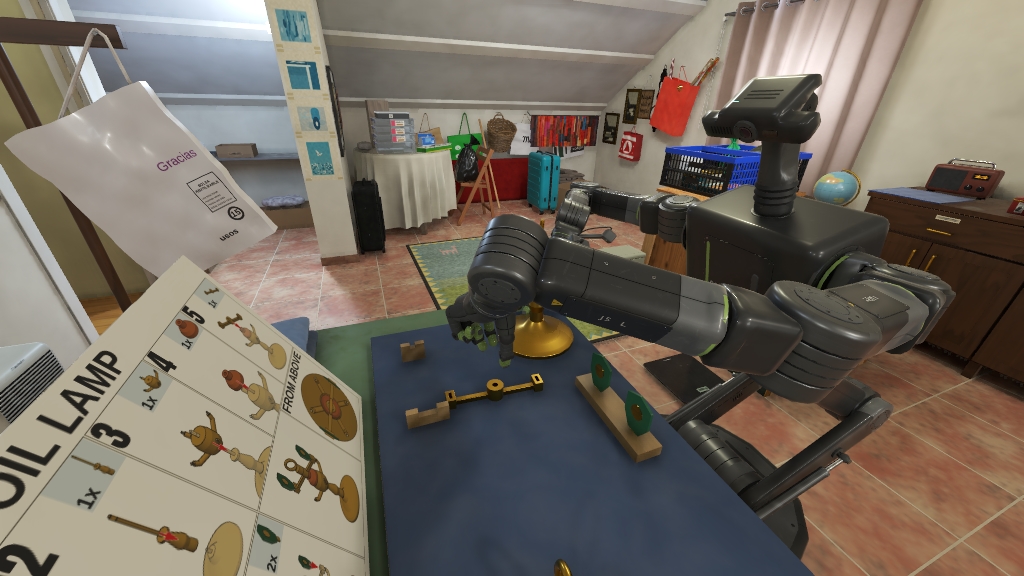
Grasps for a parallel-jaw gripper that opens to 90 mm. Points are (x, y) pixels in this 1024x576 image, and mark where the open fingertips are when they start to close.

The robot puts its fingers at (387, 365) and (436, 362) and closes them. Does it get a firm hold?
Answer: No

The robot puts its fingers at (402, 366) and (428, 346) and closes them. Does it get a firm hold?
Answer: Yes

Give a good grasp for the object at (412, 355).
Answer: [[390, 357], [437, 355]]

